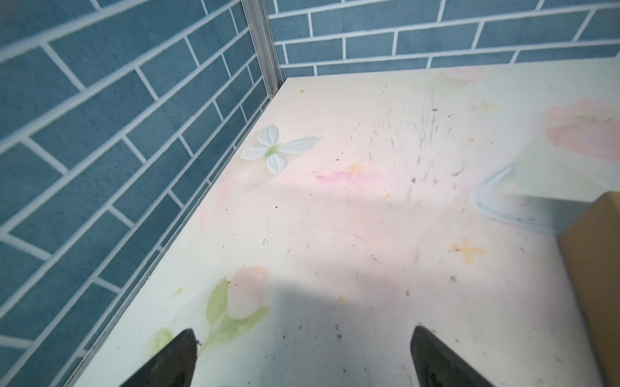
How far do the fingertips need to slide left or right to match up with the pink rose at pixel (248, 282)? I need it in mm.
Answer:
48 millimetres left
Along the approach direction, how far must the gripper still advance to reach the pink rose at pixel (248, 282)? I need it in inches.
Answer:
4 inches
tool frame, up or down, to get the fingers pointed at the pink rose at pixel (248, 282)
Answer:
down
